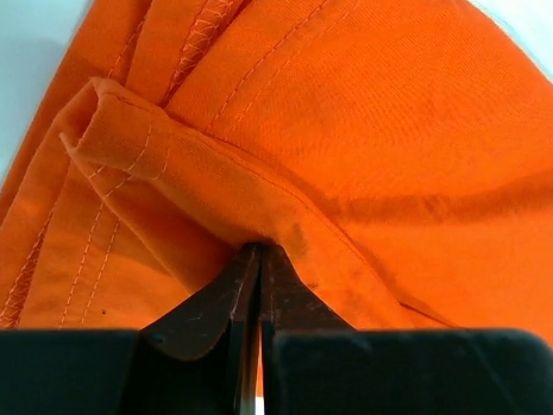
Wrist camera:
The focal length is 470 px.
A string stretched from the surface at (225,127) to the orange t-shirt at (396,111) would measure 53mm.
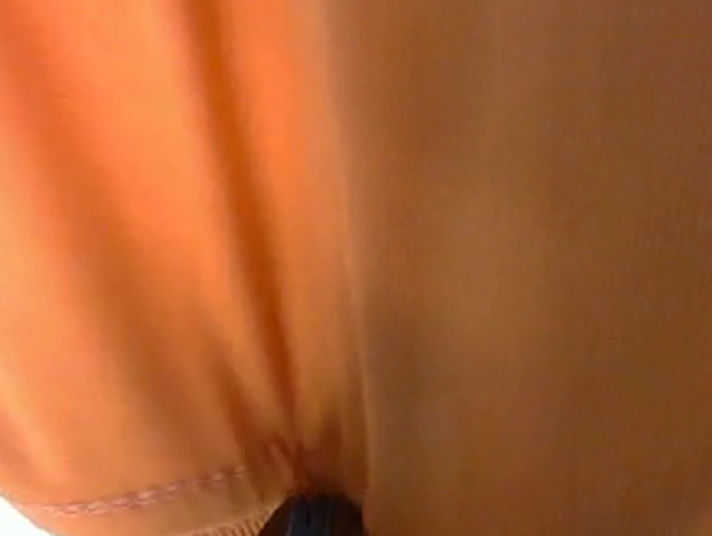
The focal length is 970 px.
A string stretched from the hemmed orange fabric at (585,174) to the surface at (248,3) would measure 50mm.
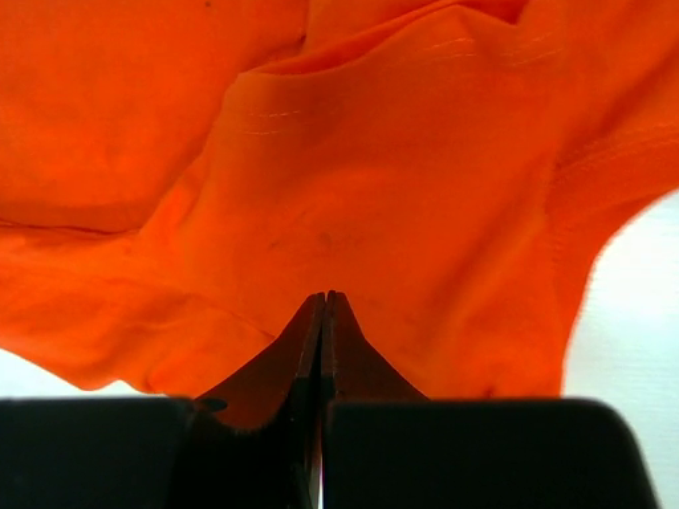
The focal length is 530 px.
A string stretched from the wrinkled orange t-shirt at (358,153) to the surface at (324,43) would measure 40mm.
